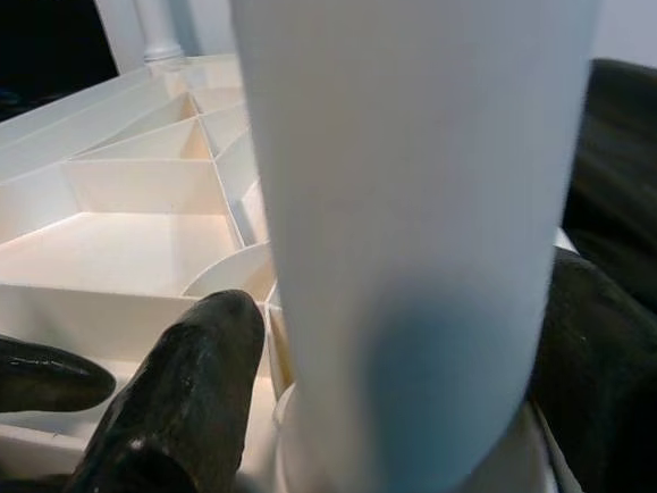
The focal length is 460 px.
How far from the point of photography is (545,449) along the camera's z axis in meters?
0.078

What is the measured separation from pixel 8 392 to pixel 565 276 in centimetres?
15.4

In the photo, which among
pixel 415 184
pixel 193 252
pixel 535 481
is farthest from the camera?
pixel 193 252

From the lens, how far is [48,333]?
0.602 feet

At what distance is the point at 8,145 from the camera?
0.347 metres

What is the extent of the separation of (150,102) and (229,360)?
46.8 centimetres

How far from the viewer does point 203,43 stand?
0.634 meters

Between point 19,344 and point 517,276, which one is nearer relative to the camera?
point 517,276

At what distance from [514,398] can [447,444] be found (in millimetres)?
14

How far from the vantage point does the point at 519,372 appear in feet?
0.230

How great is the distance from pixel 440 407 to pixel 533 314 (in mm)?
20

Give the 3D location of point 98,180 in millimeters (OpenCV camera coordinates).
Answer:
(-158, -46, 312)

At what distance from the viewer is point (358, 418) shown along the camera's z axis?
0.066 metres

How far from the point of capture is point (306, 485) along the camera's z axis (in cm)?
7.8

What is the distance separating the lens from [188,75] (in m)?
0.545

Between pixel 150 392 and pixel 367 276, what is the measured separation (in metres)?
0.034

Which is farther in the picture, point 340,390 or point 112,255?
point 112,255

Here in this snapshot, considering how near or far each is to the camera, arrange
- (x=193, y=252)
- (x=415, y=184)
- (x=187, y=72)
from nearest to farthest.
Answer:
(x=415, y=184)
(x=193, y=252)
(x=187, y=72)

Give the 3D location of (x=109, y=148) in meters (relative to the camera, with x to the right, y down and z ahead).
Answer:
(-0.162, -0.073, 0.335)

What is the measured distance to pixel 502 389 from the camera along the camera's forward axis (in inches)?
2.70

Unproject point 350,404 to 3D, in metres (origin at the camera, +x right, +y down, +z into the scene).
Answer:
(0.003, 0.022, 0.065)

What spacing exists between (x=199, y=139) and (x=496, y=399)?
13.51 inches
